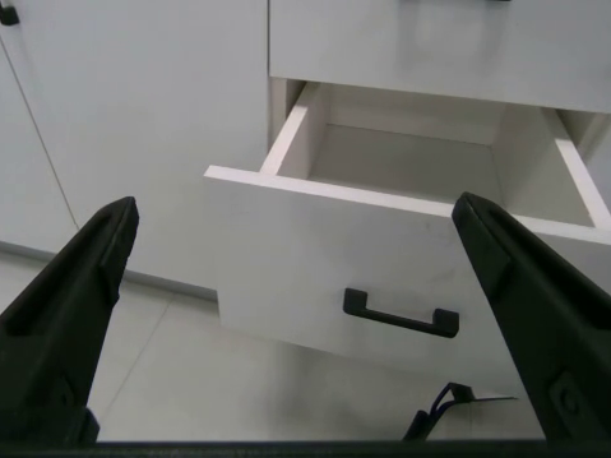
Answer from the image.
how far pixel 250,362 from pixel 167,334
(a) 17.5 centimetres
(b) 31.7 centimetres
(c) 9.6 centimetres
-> a
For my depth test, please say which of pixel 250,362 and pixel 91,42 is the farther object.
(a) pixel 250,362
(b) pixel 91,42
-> a
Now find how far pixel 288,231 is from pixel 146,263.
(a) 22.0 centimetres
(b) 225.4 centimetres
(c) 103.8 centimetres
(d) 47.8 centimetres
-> d
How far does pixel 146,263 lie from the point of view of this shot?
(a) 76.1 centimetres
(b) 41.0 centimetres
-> a
